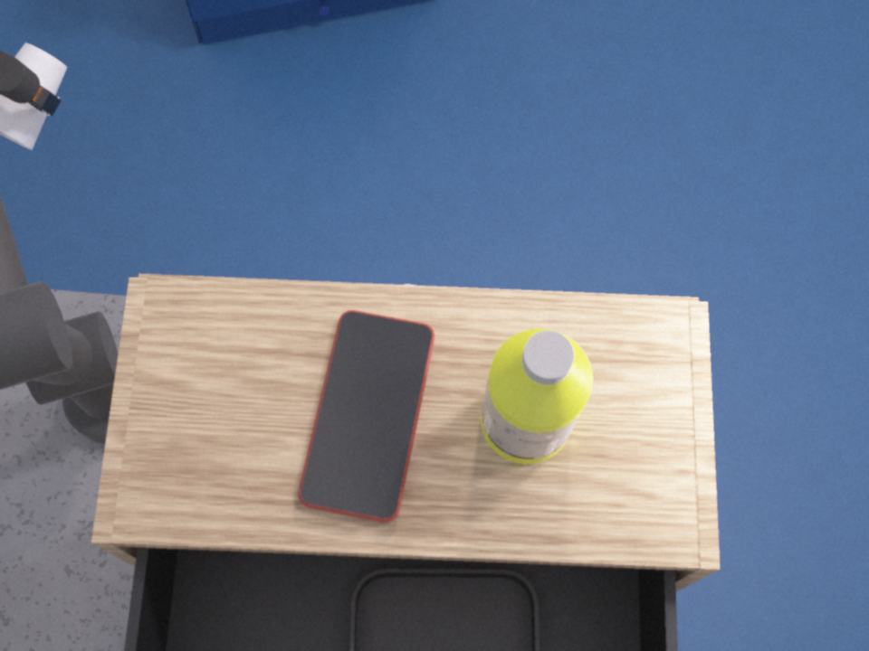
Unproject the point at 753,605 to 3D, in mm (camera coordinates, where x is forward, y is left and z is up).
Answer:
(2206, -630, -554)

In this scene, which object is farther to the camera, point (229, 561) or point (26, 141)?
point (26, 141)

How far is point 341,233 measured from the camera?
2464 mm

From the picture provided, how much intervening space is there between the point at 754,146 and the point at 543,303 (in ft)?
6.176

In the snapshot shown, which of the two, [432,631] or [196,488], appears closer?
[196,488]

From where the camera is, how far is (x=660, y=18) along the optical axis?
2.667 meters

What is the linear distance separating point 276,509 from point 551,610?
25.3 centimetres

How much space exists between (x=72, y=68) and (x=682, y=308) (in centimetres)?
212.3

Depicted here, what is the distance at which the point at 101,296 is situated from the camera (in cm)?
144.0

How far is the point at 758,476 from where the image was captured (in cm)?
229.4

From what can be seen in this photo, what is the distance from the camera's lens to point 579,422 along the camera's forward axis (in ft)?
2.630

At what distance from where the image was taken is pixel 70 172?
2505 millimetres

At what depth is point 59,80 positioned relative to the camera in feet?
4.598

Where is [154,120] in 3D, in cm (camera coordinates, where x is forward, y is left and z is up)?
(255.2, 64.1, 46.9)

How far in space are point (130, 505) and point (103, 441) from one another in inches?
24.13

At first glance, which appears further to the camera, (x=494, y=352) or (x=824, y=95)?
(x=824, y=95)

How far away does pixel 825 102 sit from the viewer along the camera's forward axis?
2595mm

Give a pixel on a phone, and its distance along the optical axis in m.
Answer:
[367, 417], 0.792 m
